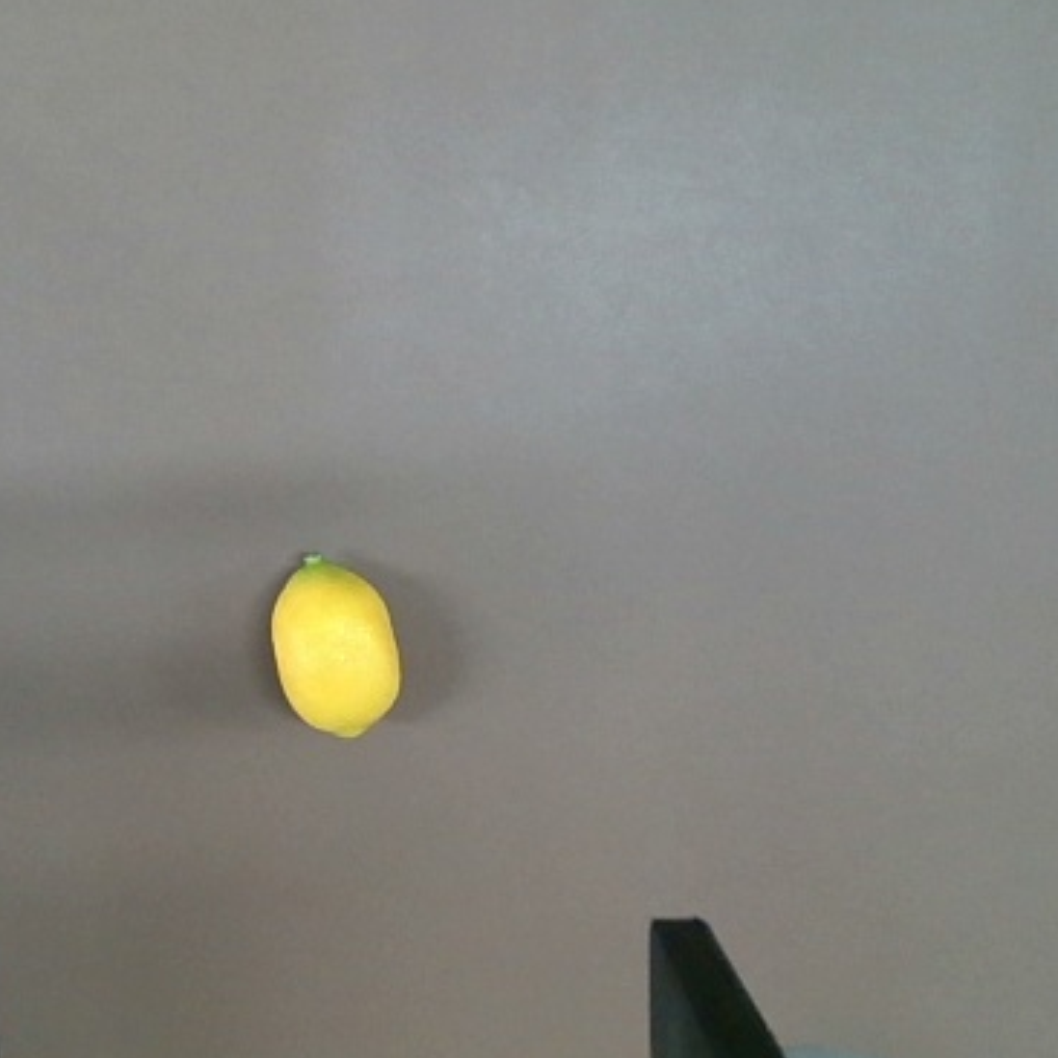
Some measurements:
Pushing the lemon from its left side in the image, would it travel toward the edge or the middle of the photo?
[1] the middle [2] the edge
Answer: 1
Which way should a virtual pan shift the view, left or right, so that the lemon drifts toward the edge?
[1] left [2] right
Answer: 2
